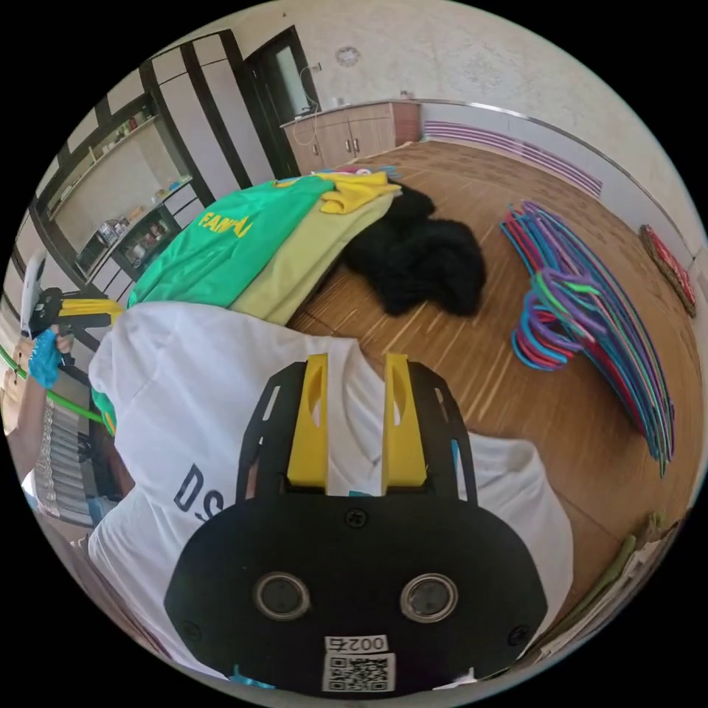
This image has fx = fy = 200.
[request] Distance to the spot at pixel (222,220) exceeds distance to the spot at pixel (234,313) by how much?
[reply] approx. 200 millimeters
[request] At what distance from the camera does the spot at pixel (393,341) appear?
[reply] approx. 277 millimeters
[request] depth from camera for the spot at pixel (360,369)
[reply] approx. 257 millimeters
[request] Looking at this photo, what's the depth of the spot at pixel (456,248)?
[reply] approx. 233 millimeters
[request] I'm trying to tell which is farther from the camera, the spot at pixel (344,476) or the spot at pixel (370,304).
[reply] the spot at pixel (370,304)
[request] I'd like to know the distance between the spot at pixel (393,341) and the spot at pixel (344,476).
[reply] approx. 180 millimeters
[request] Distance between the spot at pixel (234,313) and the spot at pixel (456,248) please
[reply] approx. 324 millimeters
